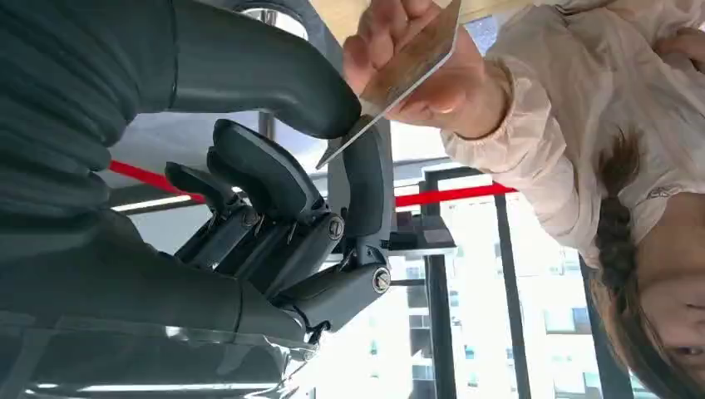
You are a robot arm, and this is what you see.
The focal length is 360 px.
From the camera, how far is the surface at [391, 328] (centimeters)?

I'd say 352.0 cm.

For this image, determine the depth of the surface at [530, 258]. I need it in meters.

About 3.118 m.

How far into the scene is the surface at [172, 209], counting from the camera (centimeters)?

Looks like 374.6 cm.

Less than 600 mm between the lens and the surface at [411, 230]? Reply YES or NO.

NO

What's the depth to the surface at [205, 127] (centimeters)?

The surface at [205, 127] sits about 256.4 cm away.

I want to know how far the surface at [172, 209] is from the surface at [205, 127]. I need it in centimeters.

Straight line: 157.3 cm.

